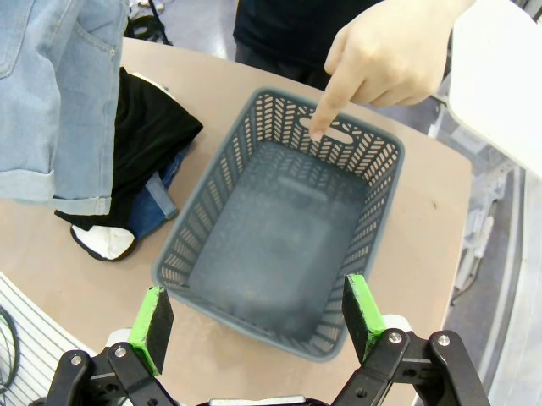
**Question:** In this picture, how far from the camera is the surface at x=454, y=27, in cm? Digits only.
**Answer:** 72.4

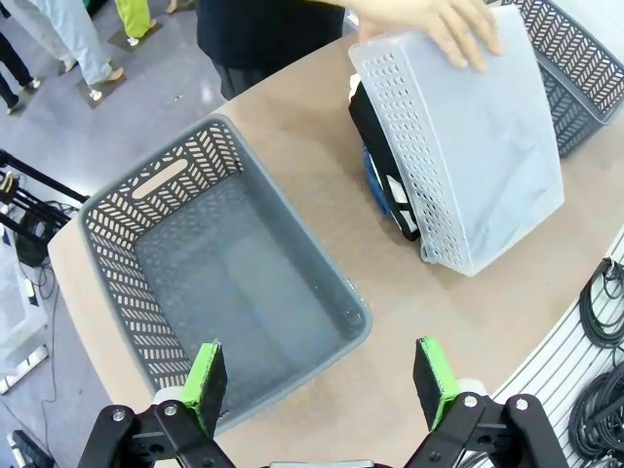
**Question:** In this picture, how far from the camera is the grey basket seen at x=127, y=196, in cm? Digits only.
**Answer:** 40.4

